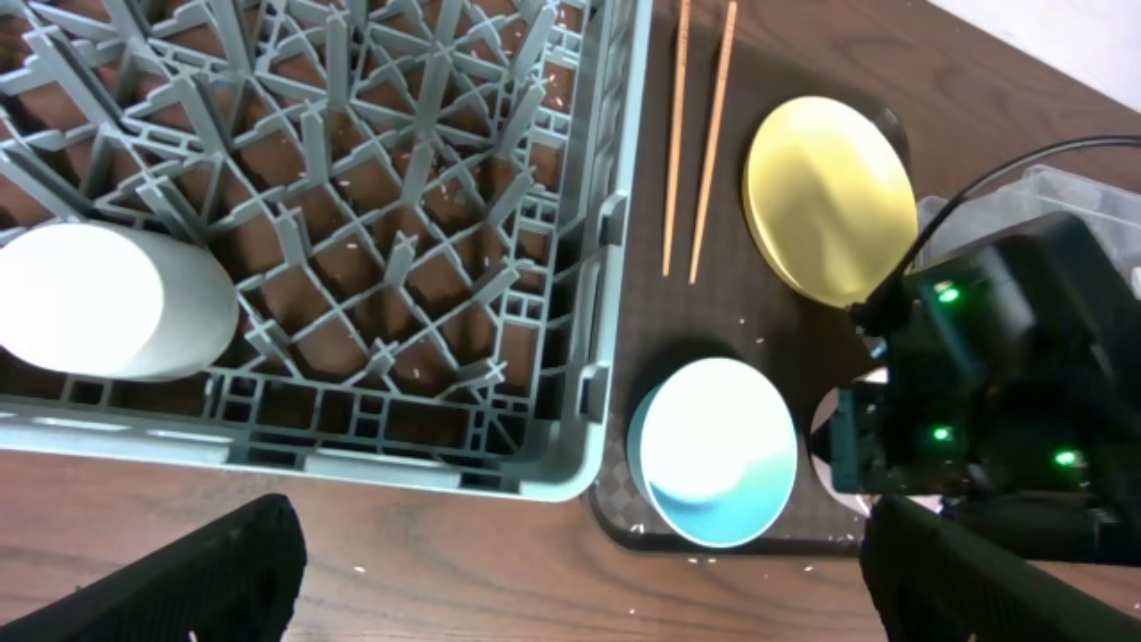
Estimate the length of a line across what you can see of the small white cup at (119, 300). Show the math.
Physical size ≈ 6.0 cm
Edge pixels: (119, 227), (119, 377)
Size in the image = 377 - 227 = 150 px
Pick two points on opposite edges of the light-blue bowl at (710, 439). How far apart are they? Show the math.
Physical size ≈ 11.3 cm
Edge pixels: (656, 507), (779, 396)
Size in the image = √((779 - 656)² + (507 - 396)²) = 166 px
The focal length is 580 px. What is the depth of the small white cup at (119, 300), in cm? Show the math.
Depth = focal length · physical size / size in the image = 580 · 6.0 / 150 = 23.2 cm
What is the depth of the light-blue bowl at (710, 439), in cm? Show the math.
Depth = focal length · physical size / size in the image = 580 · 11.3 / 166 = 39.5 cm
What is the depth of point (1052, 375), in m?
0.241
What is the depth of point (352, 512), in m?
0.334
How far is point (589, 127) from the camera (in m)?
0.378
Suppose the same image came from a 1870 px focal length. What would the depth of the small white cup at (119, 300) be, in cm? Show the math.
Depth = focal length · physical size / size in the image = 1870 · 6.0 / 150 = 74.8 cm
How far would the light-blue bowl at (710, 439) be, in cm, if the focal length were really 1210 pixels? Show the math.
Depth = focal length · physical size / size in the image = 1210 · 11.3 / 166 = 82.4 cm
